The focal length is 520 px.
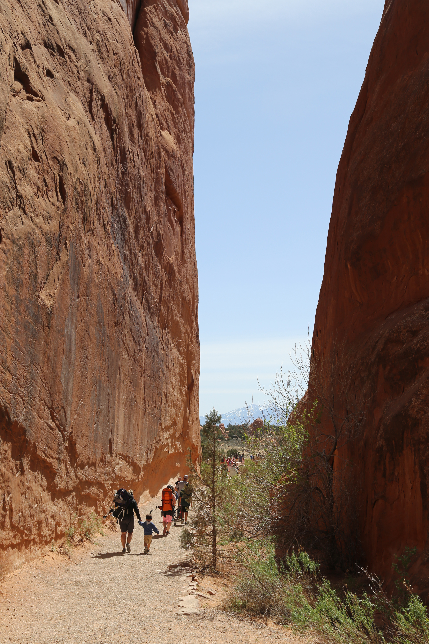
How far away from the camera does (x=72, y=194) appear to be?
1154cm

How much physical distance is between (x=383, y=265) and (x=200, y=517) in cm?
638

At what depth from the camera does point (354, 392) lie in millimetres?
10622

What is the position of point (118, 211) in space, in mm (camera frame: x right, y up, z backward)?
(-2948, 3391, -15914)

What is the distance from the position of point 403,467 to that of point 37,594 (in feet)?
19.6

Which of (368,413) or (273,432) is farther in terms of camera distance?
(273,432)

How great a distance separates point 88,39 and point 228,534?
12842 millimetres

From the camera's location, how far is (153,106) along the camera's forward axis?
78.4ft

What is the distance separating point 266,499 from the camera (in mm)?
11295

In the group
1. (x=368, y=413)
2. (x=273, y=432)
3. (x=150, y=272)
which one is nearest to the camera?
(x=368, y=413)

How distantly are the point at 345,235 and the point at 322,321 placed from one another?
11.4 ft

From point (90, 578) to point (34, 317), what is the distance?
4782 millimetres

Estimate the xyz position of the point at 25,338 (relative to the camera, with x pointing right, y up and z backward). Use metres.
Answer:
(-3.35, -0.30, -9.17)

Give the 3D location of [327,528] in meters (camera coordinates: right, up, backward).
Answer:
(2.22, -4.08, -10.19)

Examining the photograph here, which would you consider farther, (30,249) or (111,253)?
(111,253)

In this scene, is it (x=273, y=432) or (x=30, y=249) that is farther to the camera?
(x=273, y=432)

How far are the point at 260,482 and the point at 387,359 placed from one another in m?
4.19

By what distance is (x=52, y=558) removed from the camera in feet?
32.6

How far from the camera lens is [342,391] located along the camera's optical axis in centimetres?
1090

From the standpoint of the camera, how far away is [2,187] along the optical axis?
857cm

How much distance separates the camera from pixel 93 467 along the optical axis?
13.1 m

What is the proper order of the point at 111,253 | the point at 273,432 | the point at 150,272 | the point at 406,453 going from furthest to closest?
1. the point at 150,272
2. the point at 111,253
3. the point at 273,432
4. the point at 406,453

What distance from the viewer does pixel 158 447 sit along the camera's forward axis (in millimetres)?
21434
